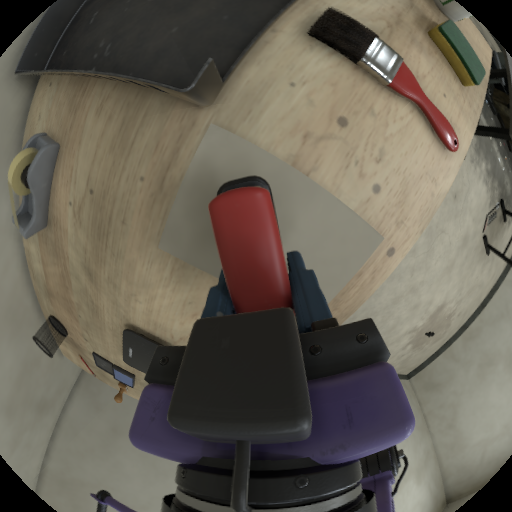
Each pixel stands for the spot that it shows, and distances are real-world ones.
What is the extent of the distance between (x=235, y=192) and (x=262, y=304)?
6.2cm

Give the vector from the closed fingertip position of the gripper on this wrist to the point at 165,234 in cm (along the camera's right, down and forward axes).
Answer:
(-10.7, -3.7, 4.4)

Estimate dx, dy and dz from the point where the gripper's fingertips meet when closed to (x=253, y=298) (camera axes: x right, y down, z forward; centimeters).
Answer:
(-0.8, 1.1, -5.2)

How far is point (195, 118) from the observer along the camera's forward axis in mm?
146

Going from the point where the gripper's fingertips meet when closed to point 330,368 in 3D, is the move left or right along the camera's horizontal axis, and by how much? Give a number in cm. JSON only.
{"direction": "right", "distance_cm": 1.8}

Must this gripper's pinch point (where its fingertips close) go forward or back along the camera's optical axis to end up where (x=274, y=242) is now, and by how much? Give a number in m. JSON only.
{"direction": "back", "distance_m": 0.060}

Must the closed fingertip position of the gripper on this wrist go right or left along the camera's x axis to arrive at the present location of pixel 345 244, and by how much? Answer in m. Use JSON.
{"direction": "right", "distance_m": 0.094}

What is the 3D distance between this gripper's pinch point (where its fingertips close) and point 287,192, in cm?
8.0

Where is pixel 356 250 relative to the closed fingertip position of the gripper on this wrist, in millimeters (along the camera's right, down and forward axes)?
(111, -19, 49)

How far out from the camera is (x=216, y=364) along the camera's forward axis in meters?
0.041

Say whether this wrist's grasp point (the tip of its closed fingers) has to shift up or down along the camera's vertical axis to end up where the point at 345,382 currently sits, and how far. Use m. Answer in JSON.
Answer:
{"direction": "down", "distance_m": 0.026}

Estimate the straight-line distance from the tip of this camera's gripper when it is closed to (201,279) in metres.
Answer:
0.105

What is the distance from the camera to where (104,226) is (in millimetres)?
198

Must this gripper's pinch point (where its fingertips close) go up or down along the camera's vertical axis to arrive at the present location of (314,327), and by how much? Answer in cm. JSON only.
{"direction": "down", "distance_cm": 1.9}

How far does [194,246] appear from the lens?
0.208 meters

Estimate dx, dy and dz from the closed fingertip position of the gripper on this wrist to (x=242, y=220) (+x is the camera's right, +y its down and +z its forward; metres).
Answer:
(-0.013, -0.030, -0.063)

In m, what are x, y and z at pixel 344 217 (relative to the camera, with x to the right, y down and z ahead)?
(0.093, -0.041, 0.189)

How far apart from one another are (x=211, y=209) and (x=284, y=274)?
5.1cm

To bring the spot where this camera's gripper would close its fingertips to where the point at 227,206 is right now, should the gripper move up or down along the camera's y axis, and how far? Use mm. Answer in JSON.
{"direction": "up", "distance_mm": 37}

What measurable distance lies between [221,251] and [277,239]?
0.097 ft
